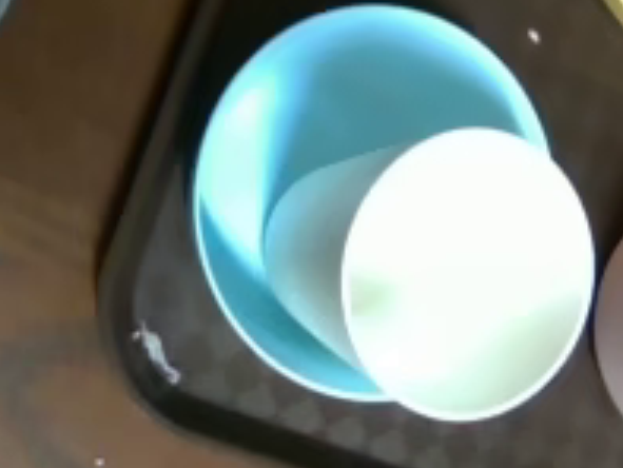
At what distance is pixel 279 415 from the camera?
1.175 feet

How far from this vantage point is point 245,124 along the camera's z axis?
1.100 feet

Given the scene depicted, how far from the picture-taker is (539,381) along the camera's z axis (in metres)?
0.296

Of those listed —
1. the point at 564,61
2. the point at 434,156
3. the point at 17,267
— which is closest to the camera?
the point at 434,156

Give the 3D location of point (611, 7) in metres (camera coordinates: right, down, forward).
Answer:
(0.109, -0.085, 0.402)

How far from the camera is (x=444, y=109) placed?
1.121 ft

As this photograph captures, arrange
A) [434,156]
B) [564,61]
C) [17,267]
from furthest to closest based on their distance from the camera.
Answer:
[564,61]
[17,267]
[434,156]

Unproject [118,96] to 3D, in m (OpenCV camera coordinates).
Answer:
(-0.064, -0.045, 0.333)

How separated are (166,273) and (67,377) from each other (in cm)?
4.7

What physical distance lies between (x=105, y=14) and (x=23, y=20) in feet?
0.090

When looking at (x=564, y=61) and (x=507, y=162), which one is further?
(x=564, y=61)

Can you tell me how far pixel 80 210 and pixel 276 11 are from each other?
0.096 m

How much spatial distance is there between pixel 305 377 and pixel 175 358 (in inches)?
1.96

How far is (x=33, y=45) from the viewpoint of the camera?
32.1 centimetres

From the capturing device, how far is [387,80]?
0.340 meters

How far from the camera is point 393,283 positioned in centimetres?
28.3

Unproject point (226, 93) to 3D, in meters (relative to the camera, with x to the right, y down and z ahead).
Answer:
(-0.029, -0.048, 0.346)

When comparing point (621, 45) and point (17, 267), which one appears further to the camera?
point (621, 45)

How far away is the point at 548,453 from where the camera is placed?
401mm

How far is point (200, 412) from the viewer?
34.7 centimetres

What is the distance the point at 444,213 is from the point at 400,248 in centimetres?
1.5

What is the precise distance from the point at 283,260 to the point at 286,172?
0.036m
